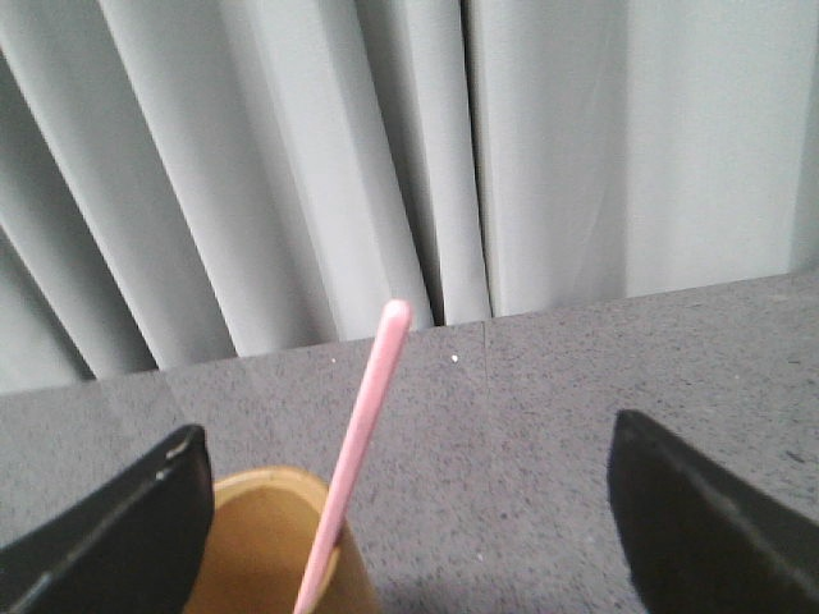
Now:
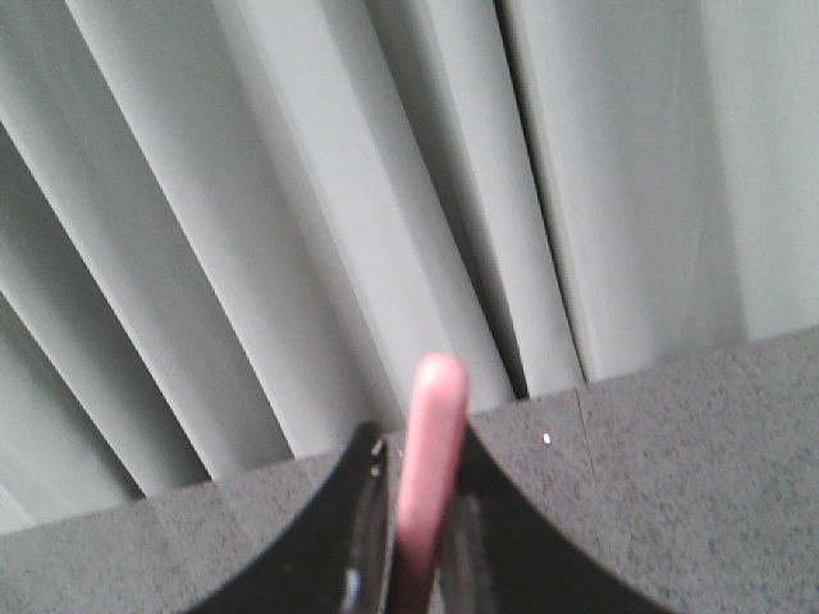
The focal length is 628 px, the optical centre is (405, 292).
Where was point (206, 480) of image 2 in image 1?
[155, 369]
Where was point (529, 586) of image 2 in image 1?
on the gripper
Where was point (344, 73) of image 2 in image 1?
[321, 29]
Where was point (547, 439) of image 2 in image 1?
[455, 358]
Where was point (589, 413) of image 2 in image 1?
[491, 342]
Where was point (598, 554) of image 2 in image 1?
[480, 444]
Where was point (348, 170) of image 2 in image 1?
[314, 113]
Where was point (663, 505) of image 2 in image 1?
[533, 413]
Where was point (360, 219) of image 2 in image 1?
[319, 157]
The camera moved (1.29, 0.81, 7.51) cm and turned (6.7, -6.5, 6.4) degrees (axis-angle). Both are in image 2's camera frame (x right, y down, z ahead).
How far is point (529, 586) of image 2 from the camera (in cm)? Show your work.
Same point in image 1: it moves with the camera, so can't triangulate
Depth ≈ 6.4 cm
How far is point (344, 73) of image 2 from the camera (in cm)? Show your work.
Same point in image 1: (321, 29)
Lens distortion: small
Without the rotation = (321, 29) rotated by (-6.7, 6.5, -6.4) degrees = (371, 120)
Shift in y = 120 - 73 = 47 px
Pixels from centre = 120 - 292 = -172 px
Depth = (focal length * move down - pixels from centre * move ahead) / shift = (628 * 0.81 - (-172) * 7.51) / 47 = (508.68 - (-1291.72)) / 47 = 1800.4 / 47 = 38.3 cm
